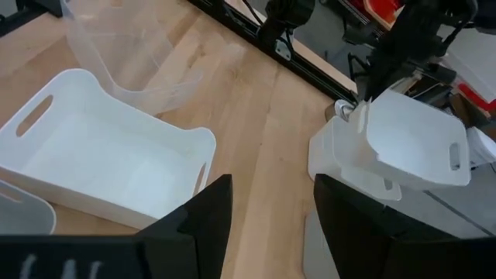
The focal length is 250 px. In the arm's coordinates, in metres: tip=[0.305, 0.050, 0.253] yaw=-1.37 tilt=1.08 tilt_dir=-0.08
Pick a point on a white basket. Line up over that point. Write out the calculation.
White basket: pixel (101, 158)
Where the gripper would land: (151, 275)
Offset right in the image ≈ -0.096 m
Offset up in the image ≈ 0.127 m
Image right, in the arm's axes = (cos(yaw), sin(yaw)) = (cos(-1.37), sin(-1.37)) = (0.199, -0.980)
Image up, in the arm's axes = (-sin(yaw), cos(yaw)) = (0.980, 0.199)
Move = offset right × image right + offset up × image up = -0.096 × (0.199, -0.980) + 0.127 × (0.980, 0.199) = (0.105, 0.119) m
Target = tip + move = (0.305, 0.050) + (0.105, 0.119) = (0.410, 0.169) m
Length of the move = √(0.105² + 0.119²) = 0.159 m
Lined up to begin with (within 0.02 m)? 0.159 ≥ 0.02, so no
